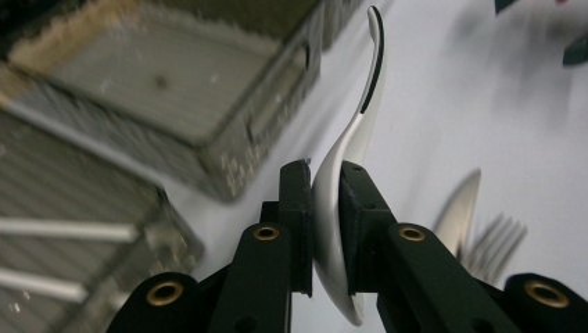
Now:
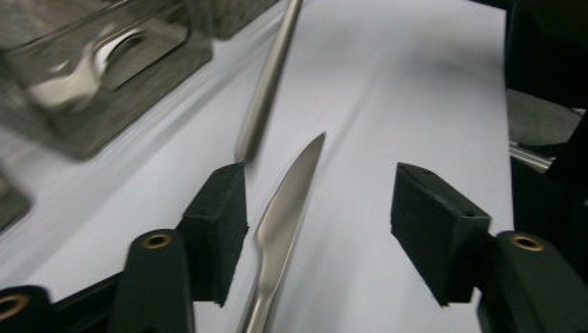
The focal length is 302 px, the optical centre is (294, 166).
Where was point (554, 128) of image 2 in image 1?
out of view
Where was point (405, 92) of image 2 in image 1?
[528, 98]
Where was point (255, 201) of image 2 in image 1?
hidden
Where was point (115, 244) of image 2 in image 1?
hidden
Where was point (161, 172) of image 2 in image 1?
hidden
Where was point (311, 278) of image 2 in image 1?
hidden
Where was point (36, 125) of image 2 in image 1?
[198, 179]
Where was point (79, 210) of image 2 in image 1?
hidden
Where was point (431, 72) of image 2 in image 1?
[557, 68]
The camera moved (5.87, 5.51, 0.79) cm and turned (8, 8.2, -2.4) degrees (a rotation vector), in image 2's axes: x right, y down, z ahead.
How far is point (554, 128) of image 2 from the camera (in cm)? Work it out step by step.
In image 1: out of view, so can't triangulate
Depth by eye ≈ 116.7 cm
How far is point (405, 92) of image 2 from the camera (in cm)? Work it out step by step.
In image 1: (528, 98)
Lens distortion: small
Corrected for the turn = (528, 98) rotated by (-8, -8.2, 2.4) degrees = (463, 153)
Parallax in y = 153 - 92 = 61 px
Pixels from centre = 153 - 166 = -13 px
Depth = (focal length × move down - pixels from centre × move ahead) / parallax = (302 × 5.51 - (-13) × 0.79) / 61 = (1664.02 - (-10.27)) / 61 = 1674.29 / 61 = 27.4 cm
